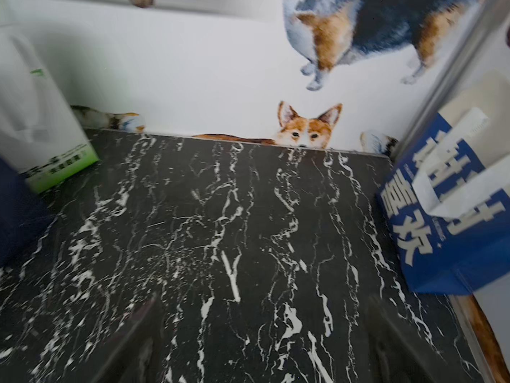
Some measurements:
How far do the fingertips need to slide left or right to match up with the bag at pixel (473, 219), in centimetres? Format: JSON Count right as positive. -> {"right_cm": 25.8}
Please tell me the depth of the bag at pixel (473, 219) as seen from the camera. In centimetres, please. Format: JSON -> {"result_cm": 30.1}
